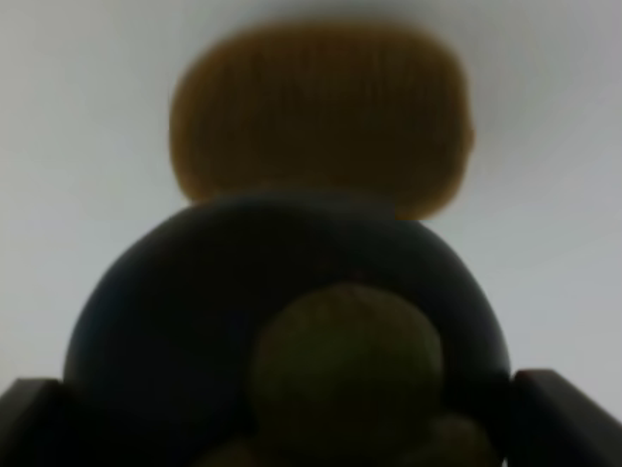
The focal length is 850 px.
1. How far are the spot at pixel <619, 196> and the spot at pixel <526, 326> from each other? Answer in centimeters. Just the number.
4.7
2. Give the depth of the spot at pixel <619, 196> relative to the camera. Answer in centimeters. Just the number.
25.5
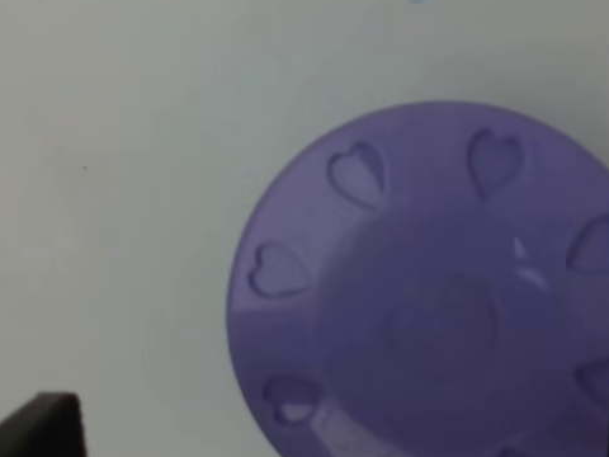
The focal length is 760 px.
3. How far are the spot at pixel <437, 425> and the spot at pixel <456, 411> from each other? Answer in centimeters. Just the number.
0.4
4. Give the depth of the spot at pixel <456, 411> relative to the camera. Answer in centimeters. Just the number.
13.6
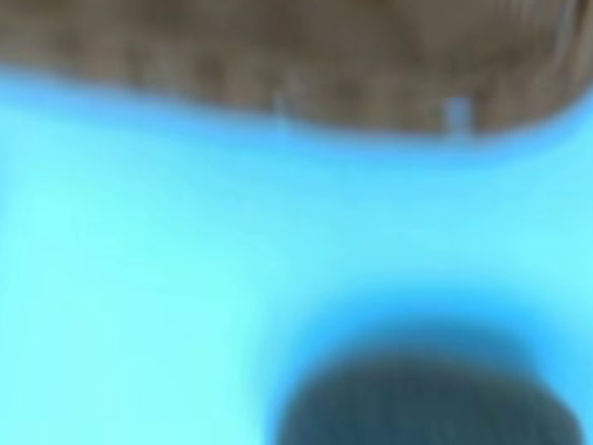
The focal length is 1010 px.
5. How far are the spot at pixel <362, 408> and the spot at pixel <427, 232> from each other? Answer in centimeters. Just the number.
5.2
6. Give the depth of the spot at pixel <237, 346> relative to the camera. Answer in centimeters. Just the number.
27.4
